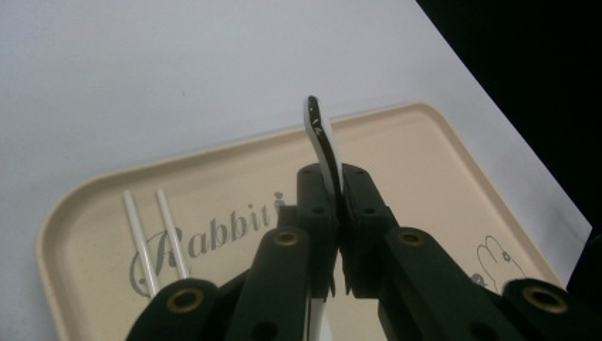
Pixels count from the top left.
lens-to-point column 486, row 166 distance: 39 cm
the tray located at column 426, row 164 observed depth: 32 cm
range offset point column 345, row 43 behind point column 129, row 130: 18 cm
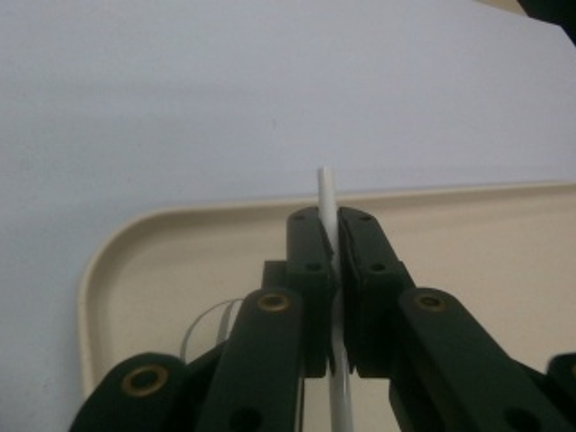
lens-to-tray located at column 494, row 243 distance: 24 cm
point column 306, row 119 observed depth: 22 cm
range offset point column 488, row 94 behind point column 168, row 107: 15 cm
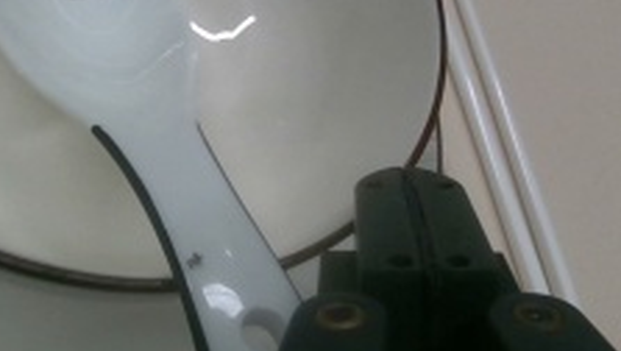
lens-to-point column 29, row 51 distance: 16 cm
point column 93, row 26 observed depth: 17 cm
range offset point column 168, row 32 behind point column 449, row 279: 10 cm
